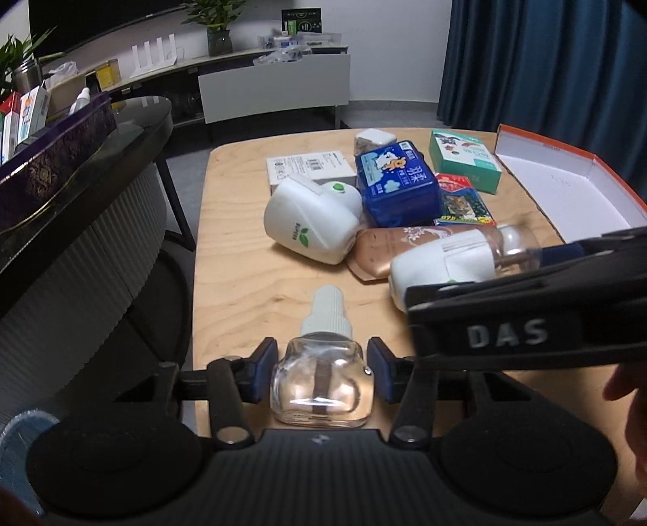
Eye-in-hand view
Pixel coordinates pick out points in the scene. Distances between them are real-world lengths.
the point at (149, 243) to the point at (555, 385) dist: 0.487 meters
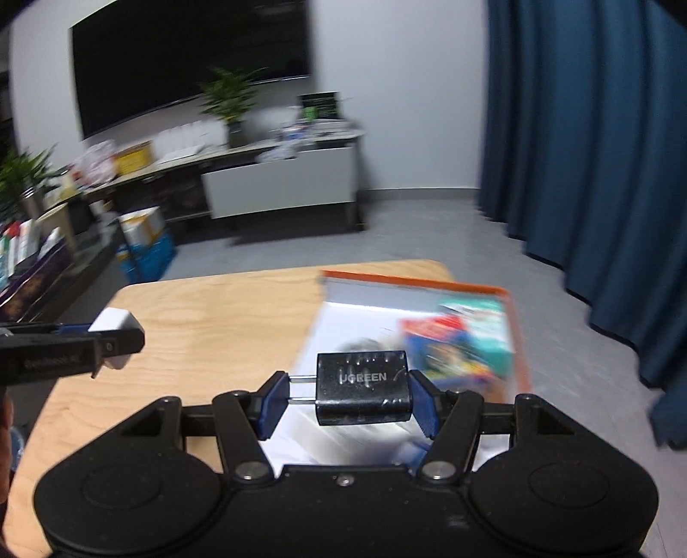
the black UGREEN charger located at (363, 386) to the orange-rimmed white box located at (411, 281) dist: 0.285 meters
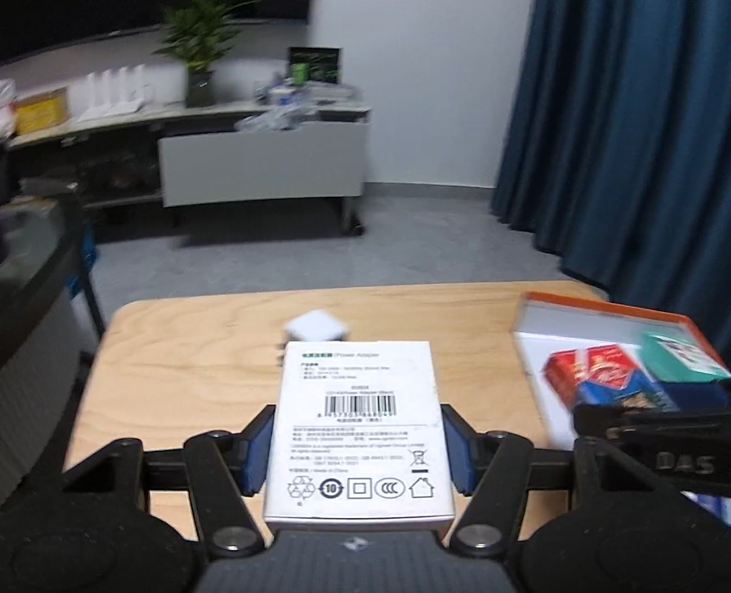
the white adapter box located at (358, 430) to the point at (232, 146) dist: 1.002 meters
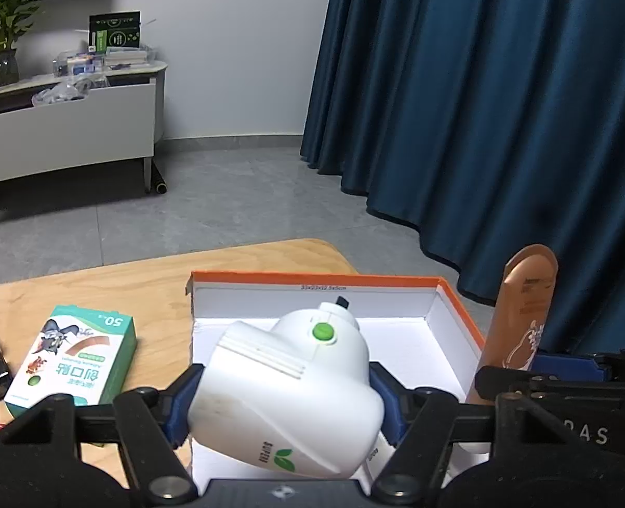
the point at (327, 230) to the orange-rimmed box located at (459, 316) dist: 0.867 meters
